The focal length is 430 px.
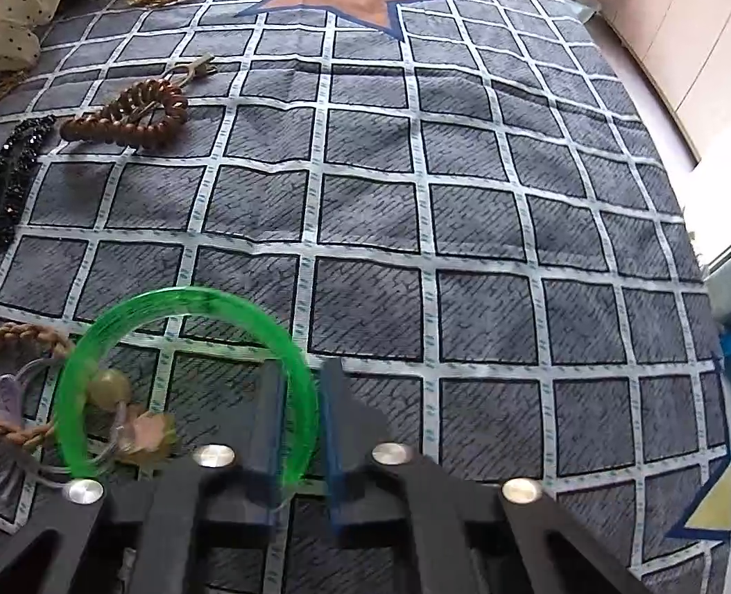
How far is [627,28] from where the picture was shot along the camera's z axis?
1219 mm

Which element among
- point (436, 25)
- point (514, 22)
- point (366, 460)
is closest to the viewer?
point (366, 460)

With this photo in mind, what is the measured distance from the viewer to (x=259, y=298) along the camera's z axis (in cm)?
14.0

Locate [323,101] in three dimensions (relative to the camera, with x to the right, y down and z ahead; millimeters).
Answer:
(-17, -91, 183)

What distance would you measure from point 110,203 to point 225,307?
7.9 centimetres

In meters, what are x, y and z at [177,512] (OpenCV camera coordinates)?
(-0.029, 0.036, 0.059)

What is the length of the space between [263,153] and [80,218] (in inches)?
3.24

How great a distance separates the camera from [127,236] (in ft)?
0.468

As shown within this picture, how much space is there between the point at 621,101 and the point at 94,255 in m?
0.308

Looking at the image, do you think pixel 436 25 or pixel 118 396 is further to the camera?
pixel 436 25

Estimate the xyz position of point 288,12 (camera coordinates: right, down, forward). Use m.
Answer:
(-0.042, -0.178, 0.221)

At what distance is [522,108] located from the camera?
200 millimetres

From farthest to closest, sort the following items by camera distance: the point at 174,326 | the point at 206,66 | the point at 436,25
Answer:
the point at 436,25
the point at 206,66
the point at 174,326

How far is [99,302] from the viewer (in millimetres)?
130

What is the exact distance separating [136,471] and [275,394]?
0.058 meters

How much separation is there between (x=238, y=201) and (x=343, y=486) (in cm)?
11.7

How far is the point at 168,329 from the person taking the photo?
0.131 meters

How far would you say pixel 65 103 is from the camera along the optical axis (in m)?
0.172

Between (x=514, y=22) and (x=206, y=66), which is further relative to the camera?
(x=514, y=22)

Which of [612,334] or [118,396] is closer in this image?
[118,396]

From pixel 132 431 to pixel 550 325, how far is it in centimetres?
14.4

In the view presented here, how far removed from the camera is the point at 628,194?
18.5cm

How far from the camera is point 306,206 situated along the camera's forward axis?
15.7cm
